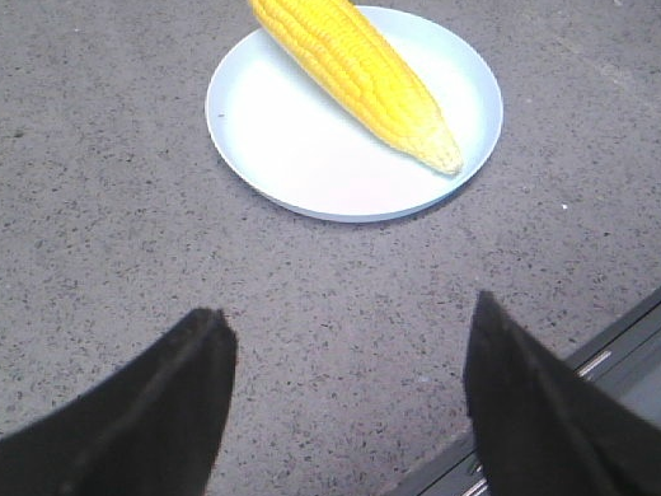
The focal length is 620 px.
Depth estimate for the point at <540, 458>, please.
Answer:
89 millimeters
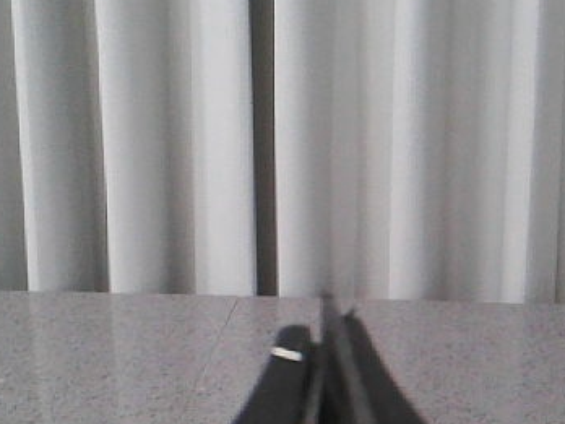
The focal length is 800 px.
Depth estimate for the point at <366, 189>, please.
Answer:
793 millimeters
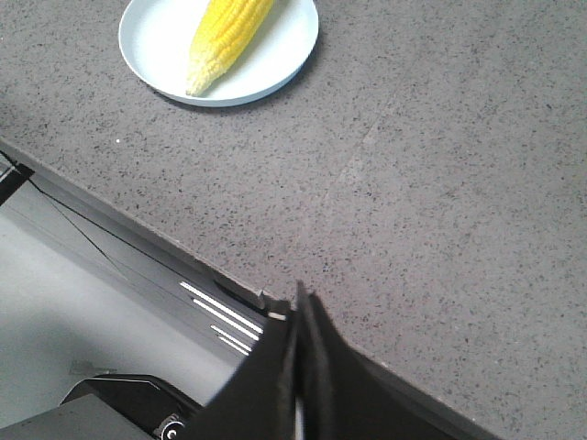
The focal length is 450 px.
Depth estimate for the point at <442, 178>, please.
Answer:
366 millimeters
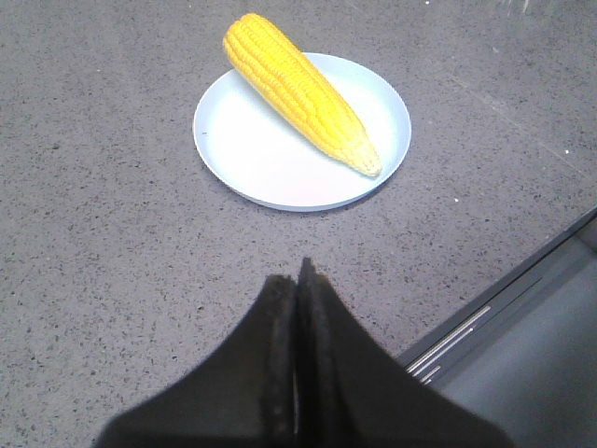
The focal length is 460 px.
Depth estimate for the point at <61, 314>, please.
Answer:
305 millimeters
